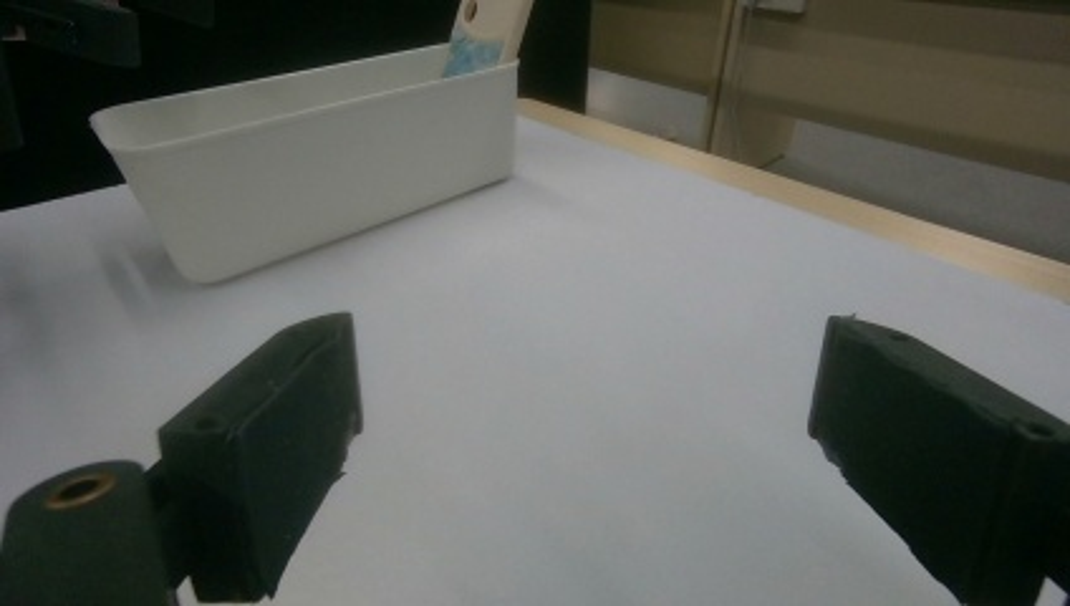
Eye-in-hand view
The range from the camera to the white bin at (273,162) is 33.3cm.
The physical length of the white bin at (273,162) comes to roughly 25.7cm.
